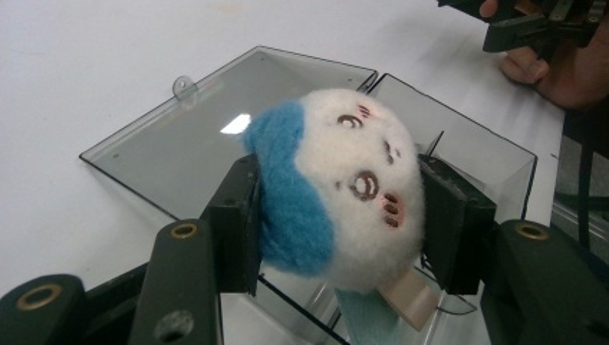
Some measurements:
Between the round plush toy seen at column 336, row 193 and the surface at column 144, row 124, the one that lies farther from the camera is the surface at column 144, row 124.
The actual distance between the round plush toy seen at column 336, row 193 and the surface at column 91, row 137 is close to 20.7 centimeters.
Looking through the camera, the surface at column 91, row 137 is about 21.4 centimeters away.
Straight-line distance, the surface at column 9, row 201 to the surface at column 66, row 233: 4.1 centimeters.
The actual distance between the surface at column 323, row 311 and the surface at column 477, row 76 is close to 30.8 centimeters.
Looking through the camera, the surface at column 441, row 219 is about 8.2 centimeters away.
